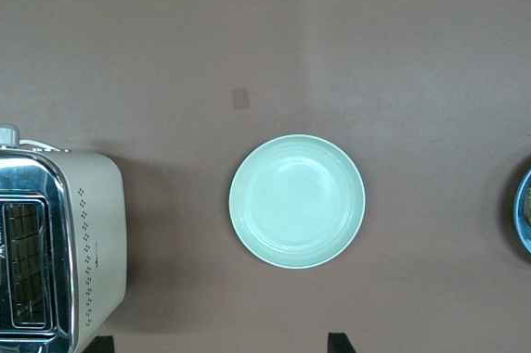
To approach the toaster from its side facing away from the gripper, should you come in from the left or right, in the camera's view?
left
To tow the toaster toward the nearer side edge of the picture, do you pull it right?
no
